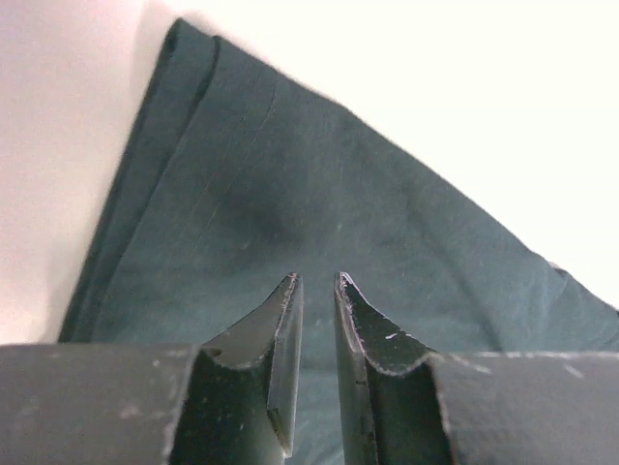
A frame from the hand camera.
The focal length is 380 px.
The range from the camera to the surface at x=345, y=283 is 12.9 cm.
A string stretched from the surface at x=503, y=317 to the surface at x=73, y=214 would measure 26.9 cm.
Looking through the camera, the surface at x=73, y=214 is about 12.1 cm away.
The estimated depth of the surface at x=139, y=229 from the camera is 13.1 cm.
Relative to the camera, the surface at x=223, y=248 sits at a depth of 14.9 cm.
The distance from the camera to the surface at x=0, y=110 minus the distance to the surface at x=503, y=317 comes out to -16.7 cm.
